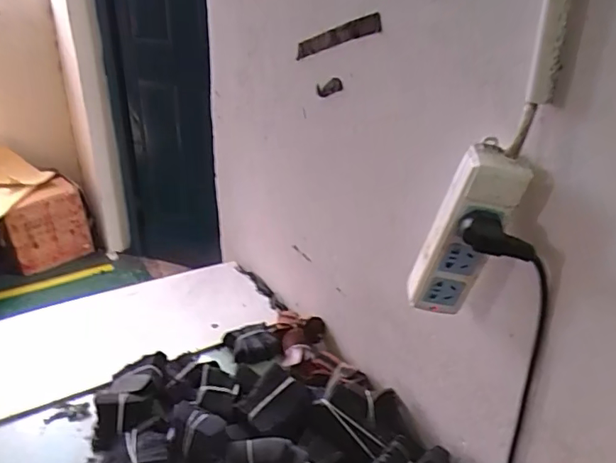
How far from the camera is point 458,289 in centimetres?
49.3

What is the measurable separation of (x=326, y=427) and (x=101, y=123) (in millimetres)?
2363

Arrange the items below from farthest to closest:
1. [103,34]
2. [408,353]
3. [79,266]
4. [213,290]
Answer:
[79,266], [103,34], [213,290], [408,353]

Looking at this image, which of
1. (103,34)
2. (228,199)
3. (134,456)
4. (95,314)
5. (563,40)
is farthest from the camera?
(103,34)

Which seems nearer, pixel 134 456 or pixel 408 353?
pixel 134 456

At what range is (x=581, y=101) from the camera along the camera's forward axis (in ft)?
1.31

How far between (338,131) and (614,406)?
461 mm

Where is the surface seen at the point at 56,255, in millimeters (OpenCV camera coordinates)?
(-1231, 120, 2520)

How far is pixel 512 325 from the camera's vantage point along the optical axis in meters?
0.50

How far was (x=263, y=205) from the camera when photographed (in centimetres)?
101.7

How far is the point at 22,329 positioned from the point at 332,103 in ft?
1.92

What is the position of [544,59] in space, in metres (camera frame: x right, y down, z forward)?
(0.178, -0.130, 0.388)

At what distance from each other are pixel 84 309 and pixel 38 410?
20.3cm

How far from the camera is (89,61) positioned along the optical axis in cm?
243.9

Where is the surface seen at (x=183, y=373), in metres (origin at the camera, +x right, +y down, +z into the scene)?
(-0.172, 0.197, 0.711)

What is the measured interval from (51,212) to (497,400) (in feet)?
8.05

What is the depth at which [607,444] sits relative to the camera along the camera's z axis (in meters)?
0.44

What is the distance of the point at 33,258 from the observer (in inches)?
97.66

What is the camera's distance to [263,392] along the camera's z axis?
61.4cm

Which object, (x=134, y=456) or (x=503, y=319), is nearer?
(x=503, y=319)

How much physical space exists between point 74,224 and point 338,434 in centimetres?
232.9

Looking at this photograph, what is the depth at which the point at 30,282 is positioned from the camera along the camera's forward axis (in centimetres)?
248.8

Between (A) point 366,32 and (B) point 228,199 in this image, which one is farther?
(B) point 228,199
